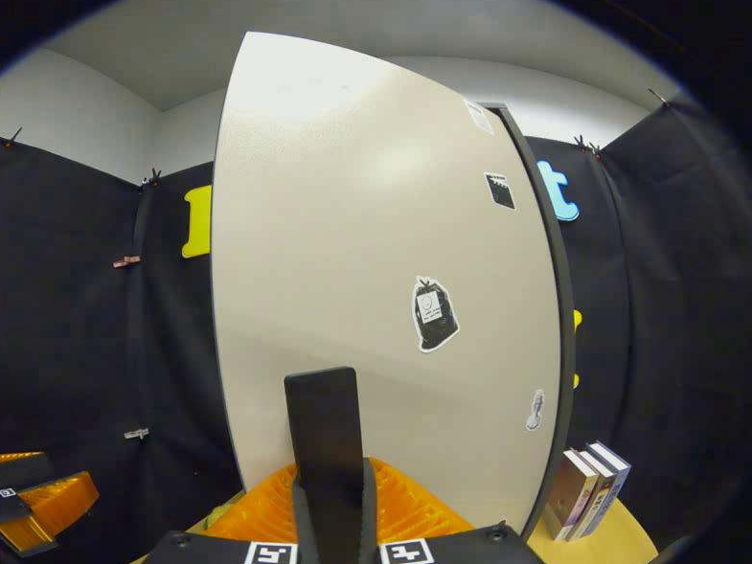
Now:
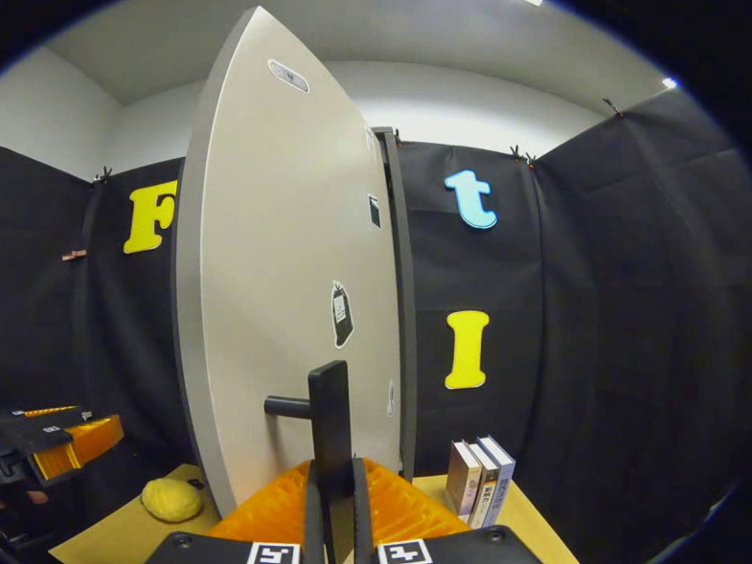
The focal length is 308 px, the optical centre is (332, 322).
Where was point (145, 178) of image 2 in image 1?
[200, 178]
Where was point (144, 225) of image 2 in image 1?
[202, 227]
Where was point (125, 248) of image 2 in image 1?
[184, 252]
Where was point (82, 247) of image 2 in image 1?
[135, 253]
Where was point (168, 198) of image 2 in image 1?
hidden
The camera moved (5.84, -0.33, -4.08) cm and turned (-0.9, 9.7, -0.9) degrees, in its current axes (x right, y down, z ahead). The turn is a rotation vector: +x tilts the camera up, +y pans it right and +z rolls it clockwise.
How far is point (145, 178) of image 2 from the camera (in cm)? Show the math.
Match in image 1: (200, 178)
Lens distortion: too large to triangulate
Estimated depth ≈ 106.3 cm
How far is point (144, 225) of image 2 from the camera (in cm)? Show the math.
Match in image 1: (202, 227)
Lens distortion: too large to triangulate
Estimated depth ≈ 106.3 cm
